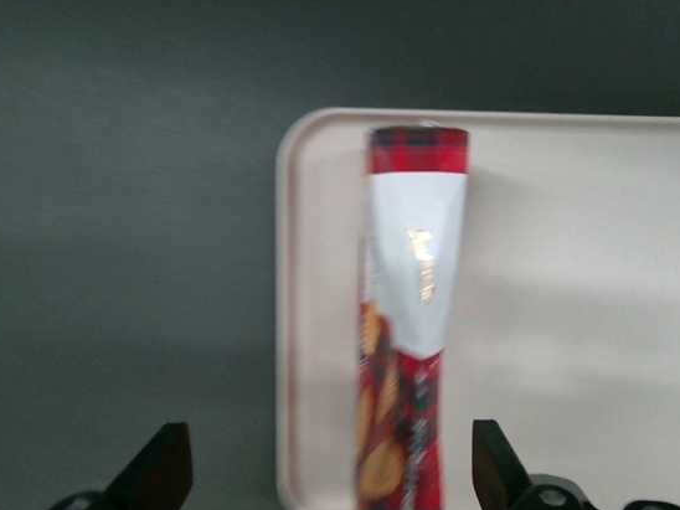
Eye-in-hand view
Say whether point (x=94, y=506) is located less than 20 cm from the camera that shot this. yep
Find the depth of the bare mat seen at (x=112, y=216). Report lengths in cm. Looks like 31.4 cm.
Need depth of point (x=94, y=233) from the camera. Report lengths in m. The depth is 0.315 m.
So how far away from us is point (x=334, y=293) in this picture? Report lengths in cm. 30.8 cm.
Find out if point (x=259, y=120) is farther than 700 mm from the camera nope
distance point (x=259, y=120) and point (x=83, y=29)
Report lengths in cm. Around 12.0 cm, point to point.
